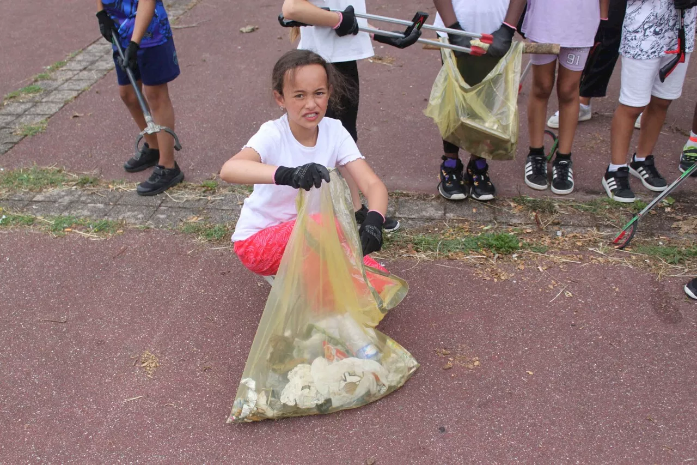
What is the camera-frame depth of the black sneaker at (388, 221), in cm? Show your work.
Edge pixels: (355, 211), (396, 231)
Real span across the line of sight ~ 27.2 cm
Span in the image = sqrt((396 - 355)**2 + (231 - 211)**2) = 46 px
Focal length ~ 590 px
Distance = focal length * real span / span in the image = 590 * 27.2 / 46 = 348.9 cm
